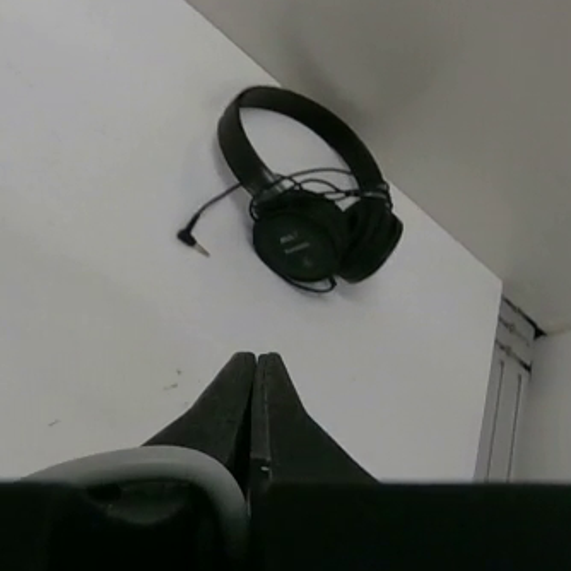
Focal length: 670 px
I need to know whether the big padded earcup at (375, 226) is narrow enough for fingers that open to 2 centimetres. Is it? Answer yes or no. No.
Move the big padded earcup, not the camera: which way, horizontally, gets it centred in the image? Left.
